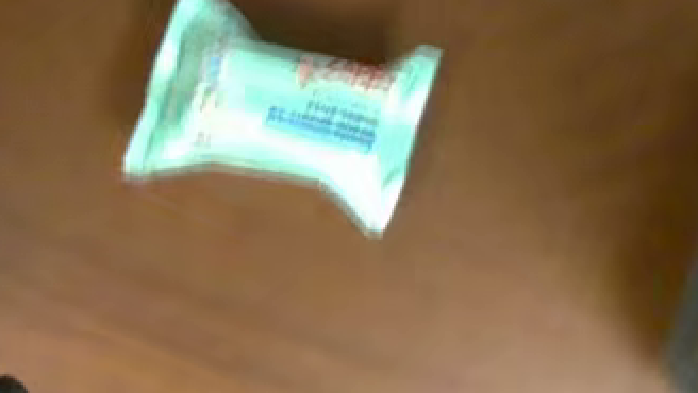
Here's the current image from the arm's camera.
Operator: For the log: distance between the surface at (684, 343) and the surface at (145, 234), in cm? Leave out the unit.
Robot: 28.1
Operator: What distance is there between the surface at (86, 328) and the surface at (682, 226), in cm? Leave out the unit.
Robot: 31.8
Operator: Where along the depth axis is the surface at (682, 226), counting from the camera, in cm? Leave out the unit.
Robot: 38.0
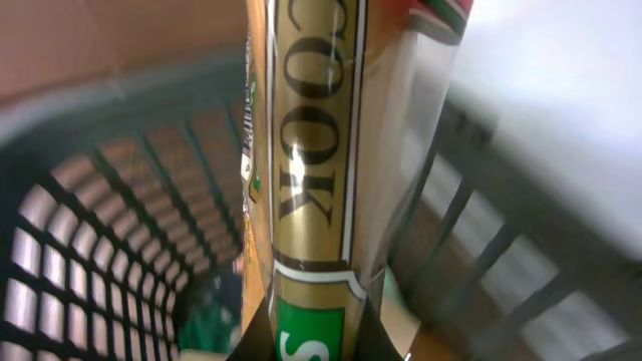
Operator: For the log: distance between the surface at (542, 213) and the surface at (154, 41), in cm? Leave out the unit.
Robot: 86.9
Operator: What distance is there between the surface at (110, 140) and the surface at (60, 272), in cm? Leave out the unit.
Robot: 9.9
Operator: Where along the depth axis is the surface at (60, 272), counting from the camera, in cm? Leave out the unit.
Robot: 22.5
